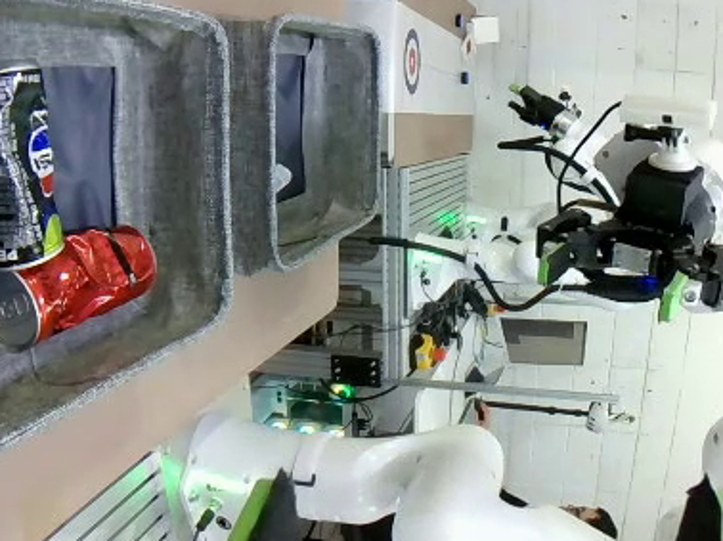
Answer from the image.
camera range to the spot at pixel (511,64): 3301 millimeters.
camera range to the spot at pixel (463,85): 2544 millimeters.
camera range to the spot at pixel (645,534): 3497 millimeters.
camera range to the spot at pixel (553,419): 3522 millimeters.
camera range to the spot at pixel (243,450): 859 millimeters.
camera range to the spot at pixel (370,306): 2076 millimeters.
